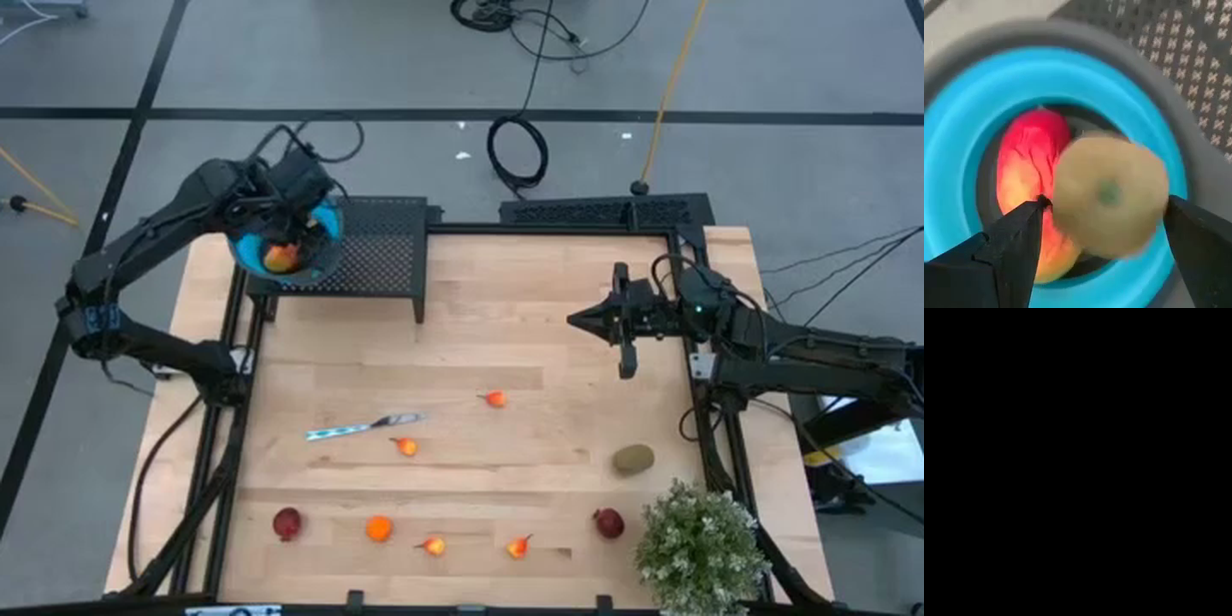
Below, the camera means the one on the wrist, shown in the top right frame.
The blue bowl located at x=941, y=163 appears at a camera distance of 201 millimetres.
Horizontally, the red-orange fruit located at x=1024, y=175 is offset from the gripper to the left.
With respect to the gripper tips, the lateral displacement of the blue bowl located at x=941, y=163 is 108 millimetres to the left.
